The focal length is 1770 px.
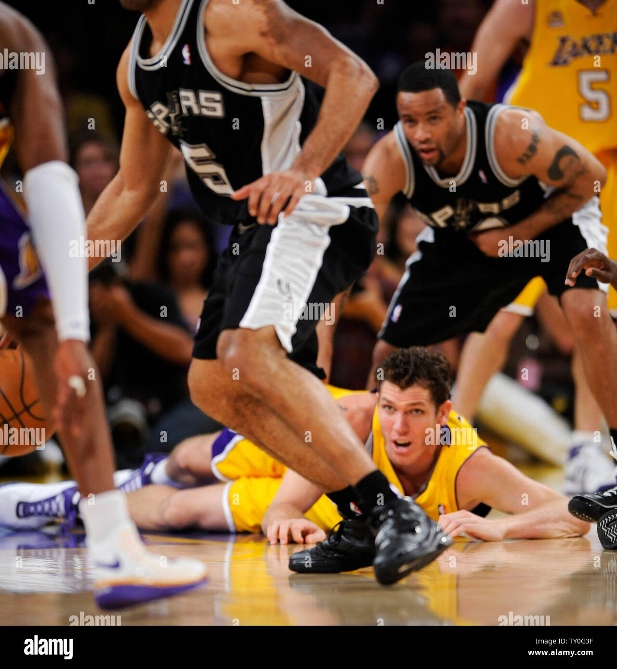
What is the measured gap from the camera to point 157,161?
6.10 metres

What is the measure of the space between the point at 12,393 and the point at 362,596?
2077 mm

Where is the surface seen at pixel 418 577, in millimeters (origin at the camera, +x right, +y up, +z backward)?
(325, -719, -5234)

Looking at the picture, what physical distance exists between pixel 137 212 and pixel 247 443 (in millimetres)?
2014

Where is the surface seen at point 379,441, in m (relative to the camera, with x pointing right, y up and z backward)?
(0.27, -0.41, -6.81)

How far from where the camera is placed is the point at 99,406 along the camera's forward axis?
4023 millimetres

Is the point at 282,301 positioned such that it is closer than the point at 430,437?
Yes

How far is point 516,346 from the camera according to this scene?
46.9 feet

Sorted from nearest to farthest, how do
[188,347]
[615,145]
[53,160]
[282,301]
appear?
[53,160]
[282,301]
[615,145]
[188,347]

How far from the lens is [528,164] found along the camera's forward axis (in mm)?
7391

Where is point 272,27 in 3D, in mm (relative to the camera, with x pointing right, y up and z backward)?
(-102, 870, -5012)

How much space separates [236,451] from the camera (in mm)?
7871

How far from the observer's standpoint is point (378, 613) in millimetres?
4102

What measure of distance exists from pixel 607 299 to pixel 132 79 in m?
2.55

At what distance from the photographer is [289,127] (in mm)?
5516

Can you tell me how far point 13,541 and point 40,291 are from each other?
319cm

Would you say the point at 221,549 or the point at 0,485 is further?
the point at 0,485

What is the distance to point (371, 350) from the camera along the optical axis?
506 inches

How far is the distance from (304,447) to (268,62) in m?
1.18

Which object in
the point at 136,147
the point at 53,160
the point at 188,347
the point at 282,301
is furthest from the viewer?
the point at 188,347

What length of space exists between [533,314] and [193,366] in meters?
9.13

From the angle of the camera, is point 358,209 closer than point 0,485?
Yes
